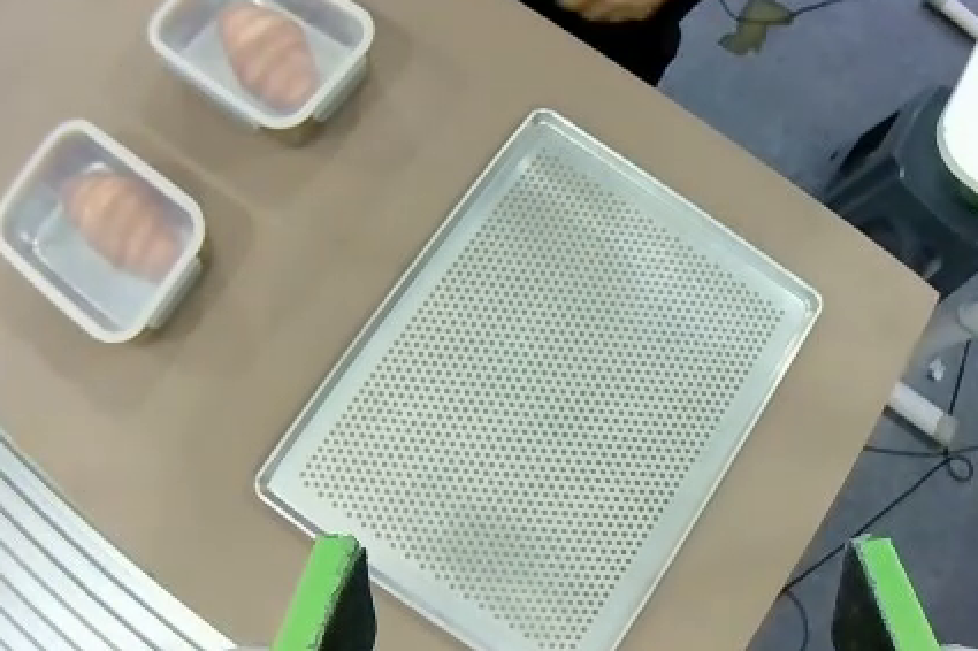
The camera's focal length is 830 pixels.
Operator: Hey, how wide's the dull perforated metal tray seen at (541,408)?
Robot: 30.7 cm.
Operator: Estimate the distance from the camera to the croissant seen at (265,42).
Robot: 65.6 cm.
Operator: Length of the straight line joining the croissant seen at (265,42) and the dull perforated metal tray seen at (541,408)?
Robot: 39.6 cm.
